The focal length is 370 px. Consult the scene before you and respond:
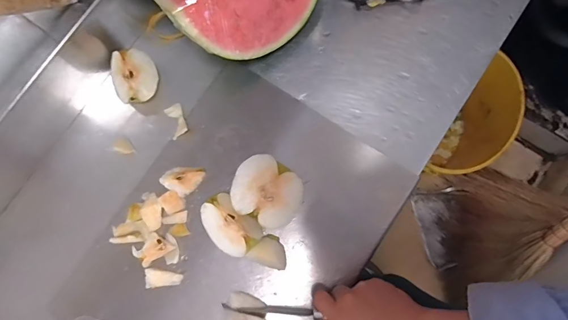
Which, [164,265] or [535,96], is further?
[535,96]

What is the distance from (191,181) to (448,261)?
101.7cm

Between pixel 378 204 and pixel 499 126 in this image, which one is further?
pixel 499 126

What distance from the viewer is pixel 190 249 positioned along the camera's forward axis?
460 millimetres

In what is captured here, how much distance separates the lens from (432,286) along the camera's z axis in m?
1.198

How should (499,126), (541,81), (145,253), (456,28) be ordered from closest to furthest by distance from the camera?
1. (145,253)
2. (456,28)
3. (499,126)
4. (541,81)

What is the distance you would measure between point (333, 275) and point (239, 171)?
0.568ft

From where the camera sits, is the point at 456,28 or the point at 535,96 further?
the point at 535,96

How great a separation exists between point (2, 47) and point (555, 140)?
4.532ft

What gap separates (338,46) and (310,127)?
4.67 inches

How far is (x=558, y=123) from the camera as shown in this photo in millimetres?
1137

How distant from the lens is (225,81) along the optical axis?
50.0cm

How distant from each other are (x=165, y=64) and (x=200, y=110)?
9.6 centimetres

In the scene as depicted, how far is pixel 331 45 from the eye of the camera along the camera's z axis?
49.7cm

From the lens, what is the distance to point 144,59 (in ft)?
1.573

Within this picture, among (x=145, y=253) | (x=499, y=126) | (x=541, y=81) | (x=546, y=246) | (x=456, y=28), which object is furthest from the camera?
(x=541, y=81)

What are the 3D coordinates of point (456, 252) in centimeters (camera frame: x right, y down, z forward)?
(55.0, 29.4, 117.0)

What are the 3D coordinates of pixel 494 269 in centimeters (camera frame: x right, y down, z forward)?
(62.7, 32.7, 109.3)

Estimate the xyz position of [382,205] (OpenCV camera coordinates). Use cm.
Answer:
(12.3, 5.7, 45.7)

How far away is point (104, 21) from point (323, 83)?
313 mm

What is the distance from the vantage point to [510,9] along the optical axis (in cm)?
50.9

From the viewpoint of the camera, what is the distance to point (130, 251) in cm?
46.7

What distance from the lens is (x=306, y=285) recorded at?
45.1 cm
